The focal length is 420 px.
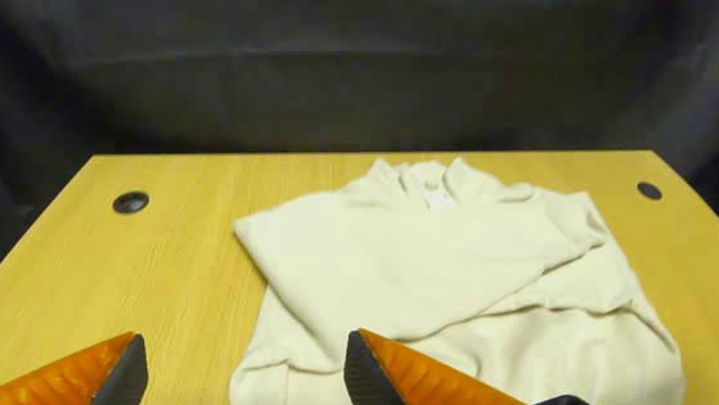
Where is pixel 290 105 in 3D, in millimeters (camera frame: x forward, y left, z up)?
(536, 91, 150)

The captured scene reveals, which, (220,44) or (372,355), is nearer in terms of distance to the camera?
(372,355)

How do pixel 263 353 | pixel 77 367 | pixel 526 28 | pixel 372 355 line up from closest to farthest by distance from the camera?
pixel 77 367 < pixel 372 355 < pixel 263 353 < pixel 526 28

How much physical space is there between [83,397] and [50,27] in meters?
0.567

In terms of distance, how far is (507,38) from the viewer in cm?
53.3

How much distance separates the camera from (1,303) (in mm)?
350

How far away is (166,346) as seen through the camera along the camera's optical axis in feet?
1.190

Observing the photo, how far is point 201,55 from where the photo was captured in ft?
1.510

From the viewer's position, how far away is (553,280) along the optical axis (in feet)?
1.382

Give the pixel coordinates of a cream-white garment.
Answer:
(450, 304)

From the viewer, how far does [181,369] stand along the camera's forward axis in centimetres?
34.1

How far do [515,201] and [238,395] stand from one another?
0.460 m

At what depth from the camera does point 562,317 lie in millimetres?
372

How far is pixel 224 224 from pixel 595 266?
490 millimetres

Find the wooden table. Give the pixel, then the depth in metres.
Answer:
(105, 304), 0.394 metres

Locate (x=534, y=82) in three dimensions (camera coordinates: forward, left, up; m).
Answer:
(0.586, -0.289, 0.203)

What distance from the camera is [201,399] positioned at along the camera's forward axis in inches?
12.49

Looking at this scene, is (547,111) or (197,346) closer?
(197,346)

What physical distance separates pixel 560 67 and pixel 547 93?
0.180 ft
